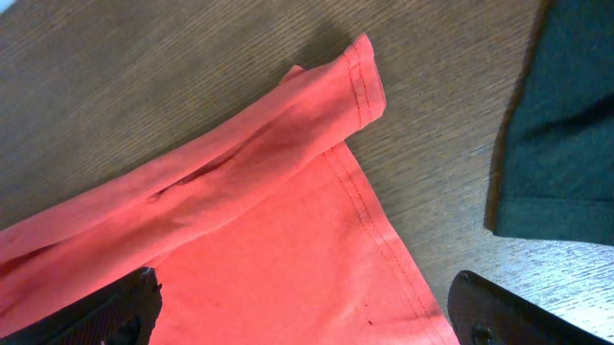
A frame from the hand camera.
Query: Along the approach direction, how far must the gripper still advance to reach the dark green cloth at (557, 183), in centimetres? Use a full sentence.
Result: The forward distance from the fingertips along the approach axis to the dark green cloth at (557, 183) is 7.7 cm.
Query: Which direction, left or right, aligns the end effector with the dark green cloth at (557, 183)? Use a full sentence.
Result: Horizontally, the dark green cloth at (557, 183) is offset from the gripper to the right.
